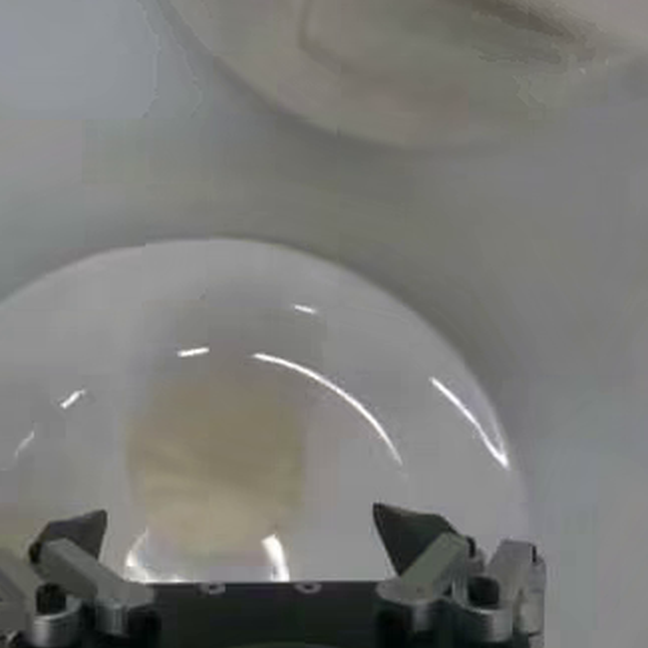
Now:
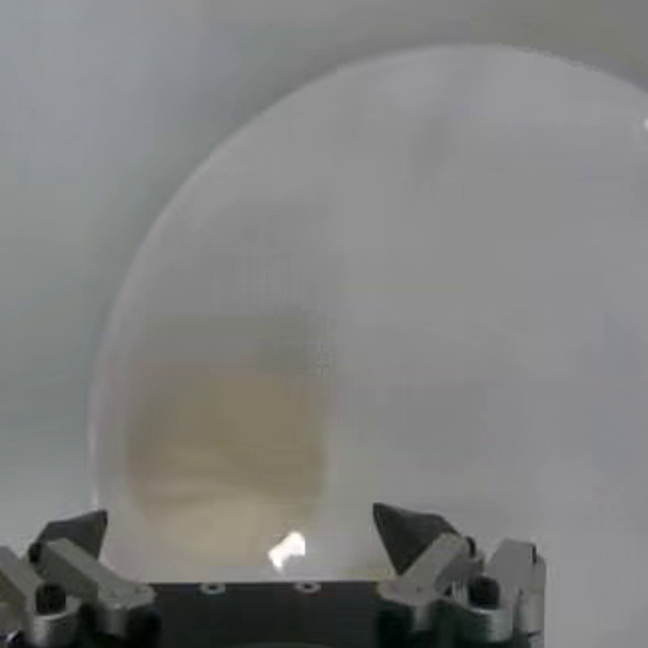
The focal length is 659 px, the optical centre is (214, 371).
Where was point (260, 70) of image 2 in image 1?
[33, 245]
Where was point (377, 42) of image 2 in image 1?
[146, 224]
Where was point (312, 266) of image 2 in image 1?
[72, 429]
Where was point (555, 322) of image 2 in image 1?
[304, 483]
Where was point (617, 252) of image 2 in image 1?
[358, 421]
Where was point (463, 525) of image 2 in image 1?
out of view
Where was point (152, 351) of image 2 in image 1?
out of view
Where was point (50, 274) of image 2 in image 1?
out of view
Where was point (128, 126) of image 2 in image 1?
out of view
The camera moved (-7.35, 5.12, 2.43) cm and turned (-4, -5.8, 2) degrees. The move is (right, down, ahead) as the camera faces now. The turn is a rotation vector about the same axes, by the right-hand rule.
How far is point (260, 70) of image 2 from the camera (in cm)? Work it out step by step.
In image 1: (33, 245)
Lens distortion: small
Corrected for the turn = (33, 245) rotated by (4, 5.8, -2) degrees = (96, 205)
Parallax in x = 96 - 260 = -164 px
Pixels from centre = 96 - 214 = -118 px
Depth = (focal length · move right - pixels from centre · move ahead) / parallax = (659 · (-7.35) - (-118) · 2.43) / (-164) = (-4843.65 - (-286.74)) / (-164) = -4556.91 / (-164) = 27.8 cm
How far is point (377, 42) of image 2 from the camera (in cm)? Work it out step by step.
In image 1: (146, 224)
Lens distortion: small
Corrected for the turn = (146, 224) rotated by (4, 5.8, -2) degrees = (206, 177)
Parallax in x = 206 - 377 = -171 px
Pixels from centre = 206 - 214 = -8 px
Depth = (focal length · move right - pixels from centre · move ahead) / parallax = (659 · (-7.35) - (-8) · 2.43) / (-171) = (-4843.65 - (-19.44)) / (-171) = -4824.21 / (-171) = 28.2 cm
